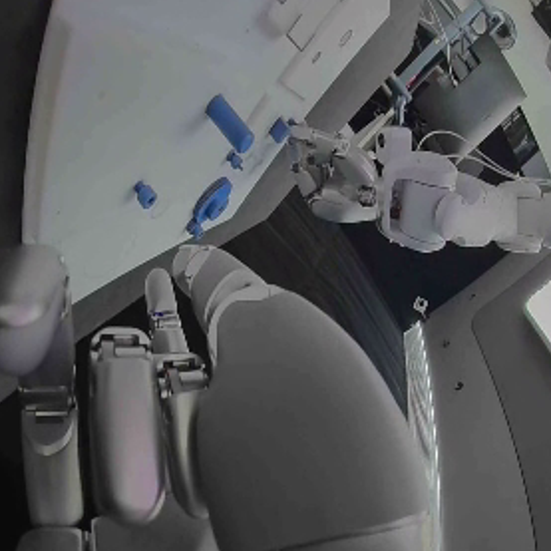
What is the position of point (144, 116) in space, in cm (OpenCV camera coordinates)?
(-7.2, -7.7, 13.5)

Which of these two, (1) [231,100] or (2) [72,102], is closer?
(2) [72,102]

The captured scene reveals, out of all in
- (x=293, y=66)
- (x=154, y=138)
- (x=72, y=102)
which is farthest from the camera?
(x=293, y=66)

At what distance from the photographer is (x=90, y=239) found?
185 millimetres

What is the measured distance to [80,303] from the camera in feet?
0.810

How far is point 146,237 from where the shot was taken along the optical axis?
10.77 inches

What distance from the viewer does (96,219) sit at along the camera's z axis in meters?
0.157

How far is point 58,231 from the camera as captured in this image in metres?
0.128

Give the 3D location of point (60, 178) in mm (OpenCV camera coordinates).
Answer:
(-107, -45, 106)

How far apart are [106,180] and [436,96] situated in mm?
1710

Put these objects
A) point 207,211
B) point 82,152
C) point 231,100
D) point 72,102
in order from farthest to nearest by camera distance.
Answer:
point 207,211, point 231,100, point 82,152, point 72,102

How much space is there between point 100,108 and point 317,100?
0.355 meters

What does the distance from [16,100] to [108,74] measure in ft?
0.145

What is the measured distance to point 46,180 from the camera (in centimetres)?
9.8

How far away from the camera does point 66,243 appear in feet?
0.521

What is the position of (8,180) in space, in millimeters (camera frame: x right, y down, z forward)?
(-135, -48, 93)

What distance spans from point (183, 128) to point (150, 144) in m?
0.030

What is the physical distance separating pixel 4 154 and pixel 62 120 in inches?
1.48

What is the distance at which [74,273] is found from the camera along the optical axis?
0.192 m

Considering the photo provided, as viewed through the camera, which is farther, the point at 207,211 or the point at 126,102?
the point at 207,211

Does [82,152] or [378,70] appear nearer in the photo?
[82,152]

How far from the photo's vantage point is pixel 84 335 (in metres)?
0.305

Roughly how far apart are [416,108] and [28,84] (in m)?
1.753
